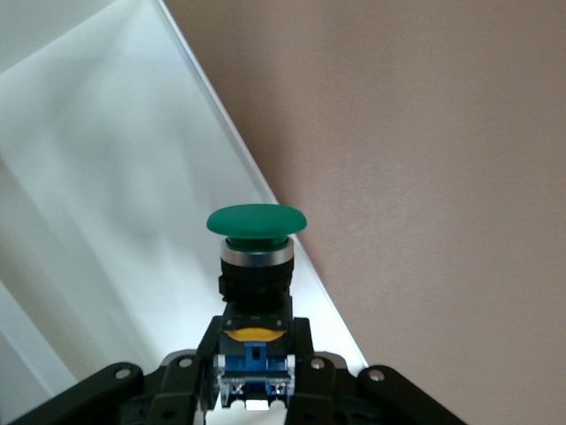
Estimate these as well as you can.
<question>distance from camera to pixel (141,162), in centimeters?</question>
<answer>24.5</answer>
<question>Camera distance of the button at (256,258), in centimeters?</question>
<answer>12.2</answer>
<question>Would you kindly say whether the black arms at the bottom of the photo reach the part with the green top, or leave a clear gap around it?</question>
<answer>They reach it</answer>
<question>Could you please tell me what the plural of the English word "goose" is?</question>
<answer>Geese</answer>
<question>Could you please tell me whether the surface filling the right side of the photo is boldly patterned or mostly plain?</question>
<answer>Mostly plain</answer>
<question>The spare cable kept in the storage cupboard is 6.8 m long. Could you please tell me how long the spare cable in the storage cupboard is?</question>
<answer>6.8 m</answer>
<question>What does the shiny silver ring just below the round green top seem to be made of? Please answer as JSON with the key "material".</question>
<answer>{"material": "metal"}</answer>
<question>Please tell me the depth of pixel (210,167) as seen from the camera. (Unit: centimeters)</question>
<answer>25.2</answer>
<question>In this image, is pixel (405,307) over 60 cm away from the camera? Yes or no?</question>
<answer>no</answer>
